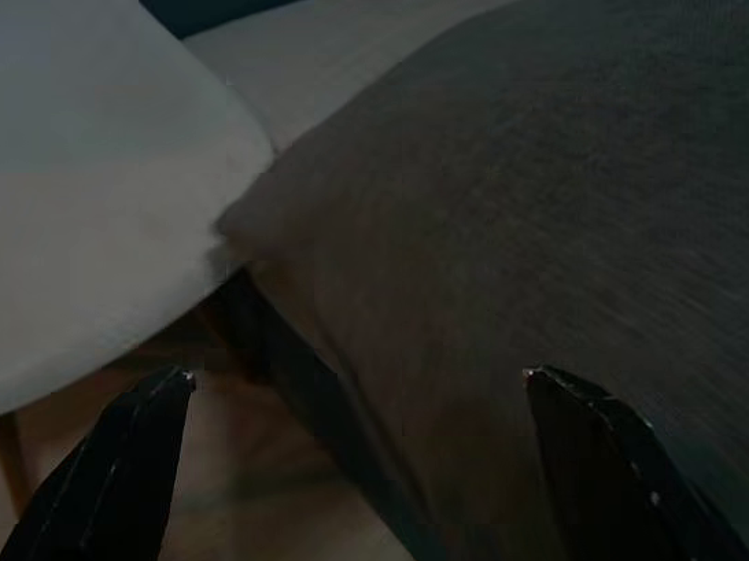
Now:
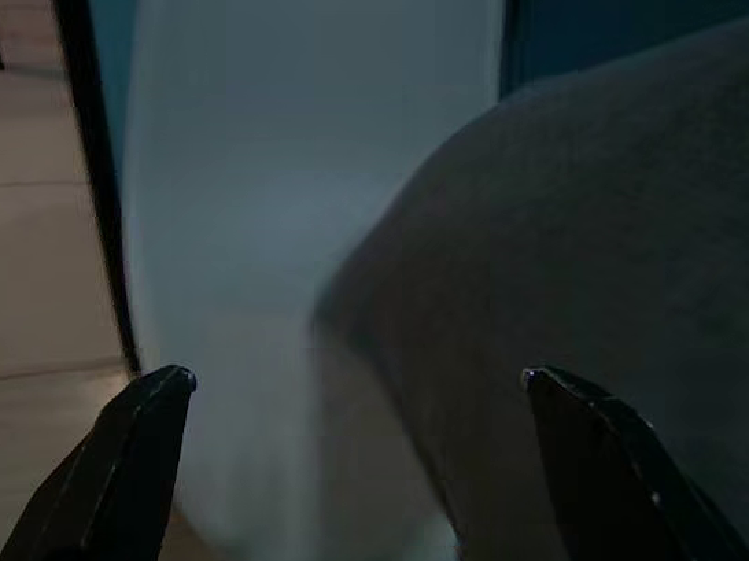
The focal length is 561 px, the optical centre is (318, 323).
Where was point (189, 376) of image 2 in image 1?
on the gripper
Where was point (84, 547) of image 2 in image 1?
on the gripper
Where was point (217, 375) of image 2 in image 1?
out of view
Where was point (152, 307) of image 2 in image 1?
out of view
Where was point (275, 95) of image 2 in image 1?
out of view
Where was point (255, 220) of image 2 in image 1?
out of view
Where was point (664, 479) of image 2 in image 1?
on the gripper
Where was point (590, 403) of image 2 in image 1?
on the gripper
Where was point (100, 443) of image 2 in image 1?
on the gripper
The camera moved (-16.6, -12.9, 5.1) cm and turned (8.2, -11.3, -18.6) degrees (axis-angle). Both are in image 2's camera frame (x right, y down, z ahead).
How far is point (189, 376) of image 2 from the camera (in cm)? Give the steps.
In image 1: it moves with the camera, so can't triangulate
Estimated depth ≈ 11.0 cm
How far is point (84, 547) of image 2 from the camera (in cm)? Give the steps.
In image 1: it moves with the camera, so can't triangulate
Estimated depth ≈ 6.6 cm
